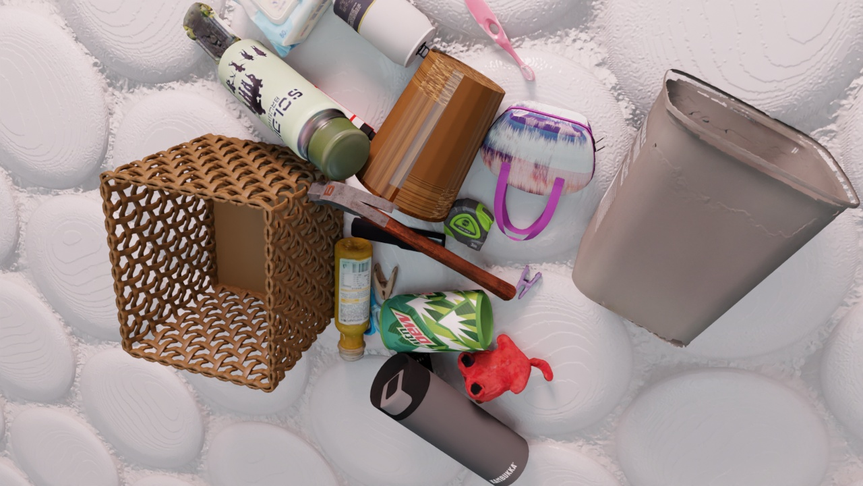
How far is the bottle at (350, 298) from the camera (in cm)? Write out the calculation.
Edge pixels: (352, 236), (352, 360)
Real span across the view ≈ 17.9 cm
Apparent span = 360 - 236 = 124 px
Focal length ≈ 620 px
Distance = focal length · real span / apparent span = 620 · 17.9 / 124 = 89.5 cm
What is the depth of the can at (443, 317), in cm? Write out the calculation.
Edge pixels: (379, 321), (493, 321)
Real span across the view ≈ 15.9 cm
Apparent span = 493 - 379 = 114 px
Distance = focal length · real span / apparent span = 620 · 15.9 / 114 = 86.5 cm
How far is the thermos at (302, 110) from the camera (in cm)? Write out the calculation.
Edge pixels: (228, 47), (361, 169)
Real span across the view ≈ 21.9 cm
Apparent span = √((361 - 228)² + (169 - 47)²) = 180 px
Distance = focal length · real span / apparent span = 620 · 21.9 / 180 = 75.4 cm
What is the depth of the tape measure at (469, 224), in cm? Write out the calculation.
Edge pixels: (448, 213), (488, 233)
Real span across the view ≈ 5.9 cm
Apparent span = √((488 - 448)² + (233 - 213)²) = 45 px
Distance = focal length · real span / apparent span = 620 · 5.9 / 45 = 81.3 cm
